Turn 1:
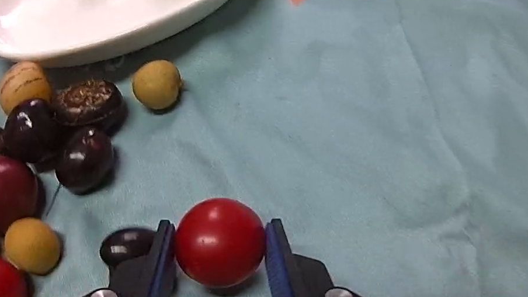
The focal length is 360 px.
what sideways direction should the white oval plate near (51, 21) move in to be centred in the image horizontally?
right
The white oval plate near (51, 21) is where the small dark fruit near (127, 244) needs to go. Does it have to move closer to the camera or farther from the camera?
farther
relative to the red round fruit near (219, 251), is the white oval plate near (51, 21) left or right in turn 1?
left
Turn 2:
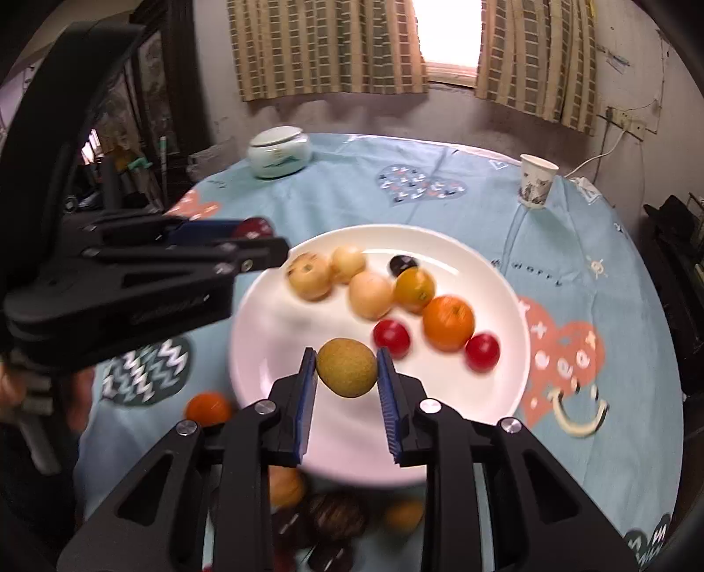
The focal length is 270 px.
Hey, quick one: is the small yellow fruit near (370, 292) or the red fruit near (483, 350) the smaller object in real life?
the red fruit
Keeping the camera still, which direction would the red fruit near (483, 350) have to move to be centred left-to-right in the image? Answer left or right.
left
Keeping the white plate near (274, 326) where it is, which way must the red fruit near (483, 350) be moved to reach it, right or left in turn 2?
left
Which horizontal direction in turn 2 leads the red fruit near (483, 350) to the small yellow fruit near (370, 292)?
left
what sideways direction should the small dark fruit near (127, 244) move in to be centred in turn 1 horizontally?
right
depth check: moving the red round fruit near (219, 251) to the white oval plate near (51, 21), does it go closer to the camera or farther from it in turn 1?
farther
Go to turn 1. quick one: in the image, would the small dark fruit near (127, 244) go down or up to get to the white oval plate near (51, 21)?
up
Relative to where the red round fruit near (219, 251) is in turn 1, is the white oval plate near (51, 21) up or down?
up
